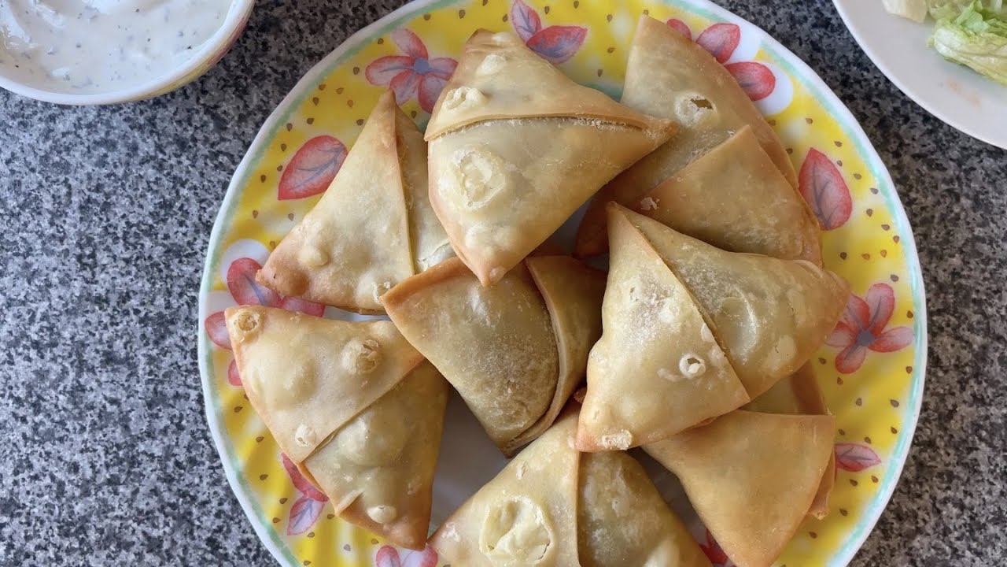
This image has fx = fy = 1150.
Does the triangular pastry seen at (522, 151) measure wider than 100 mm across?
No
